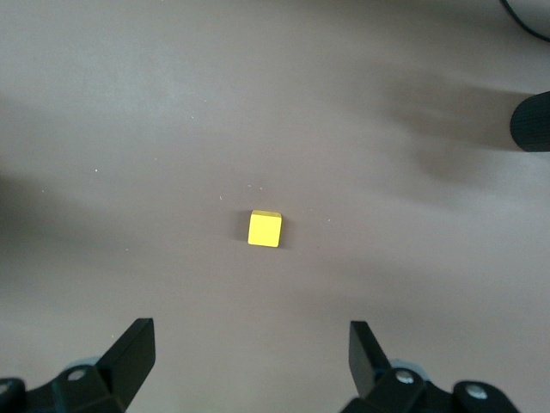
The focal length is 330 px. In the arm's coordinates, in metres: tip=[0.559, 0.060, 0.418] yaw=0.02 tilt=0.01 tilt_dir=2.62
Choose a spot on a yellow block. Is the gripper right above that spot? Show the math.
Yellow block: pixel (264, 231)
Going straight down, the gripper lands at: (269, 219)
Offset right in the image ~ -0.009 m
Offset up in the image ~ -0.020 m
Image right, in the arm's axes = (cos(yaw), sin(yaw)) = (cos(0.02), sin(0.02)) = (1.000, 0.020)
Image up, in the arm's axes = (-sin(yaw), cos(yaw)) = (-0.020, 1.000)
Move = offset right * image right + offset up * image up = -0.009 * (1.000, 0.020) + (-0.020) * (-0.020, 1.000) = (-0.009, -0.020) m
Target = tip + move = (0.559, 0.060) + (-0.009, -0.020) = (0.550, 0.040) m
Distance to move = sqrt((-0.009)**2 + (-0.020)**2) = 0.022 m
Lined up (within 0.02 m)? 0.022 >= 0.02, so no
